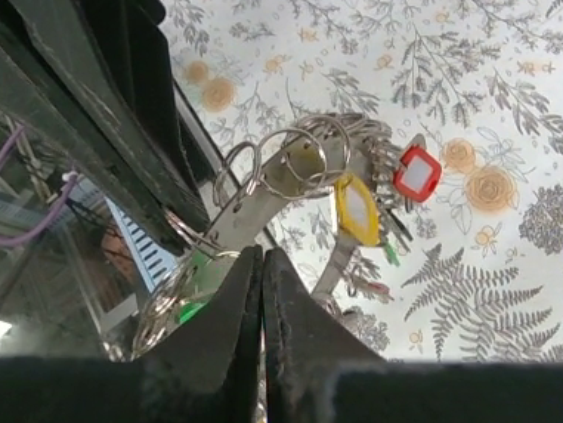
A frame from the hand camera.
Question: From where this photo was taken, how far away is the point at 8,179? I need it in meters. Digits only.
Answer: 0.678

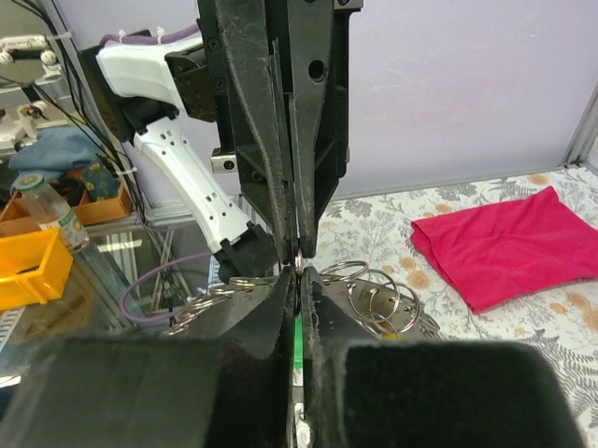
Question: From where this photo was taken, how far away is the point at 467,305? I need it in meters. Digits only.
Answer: 0.577

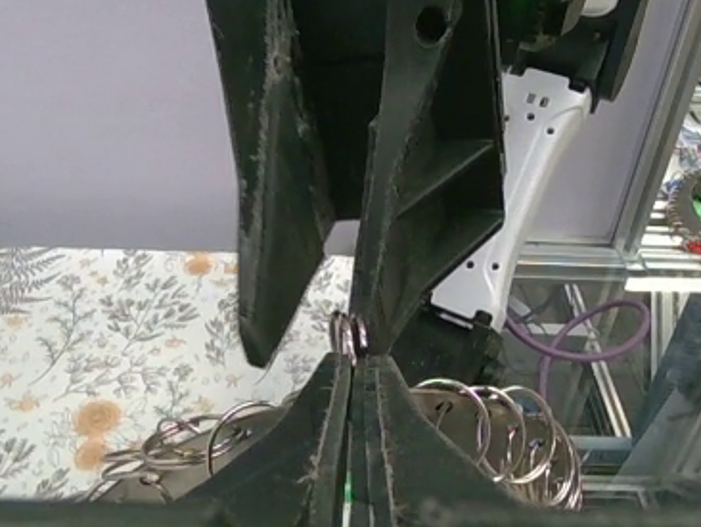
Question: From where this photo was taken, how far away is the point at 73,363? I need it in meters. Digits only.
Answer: 0.701

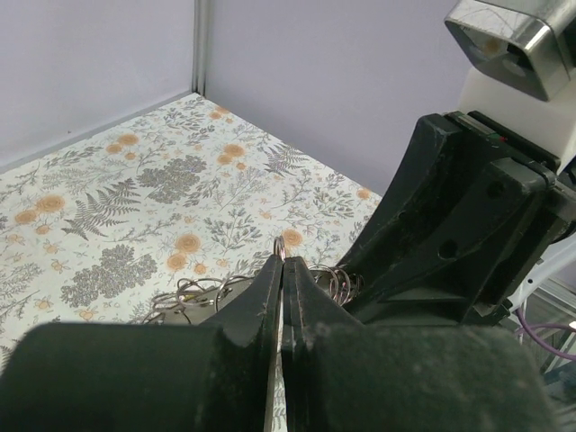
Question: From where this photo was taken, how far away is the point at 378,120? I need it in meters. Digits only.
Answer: 0.747

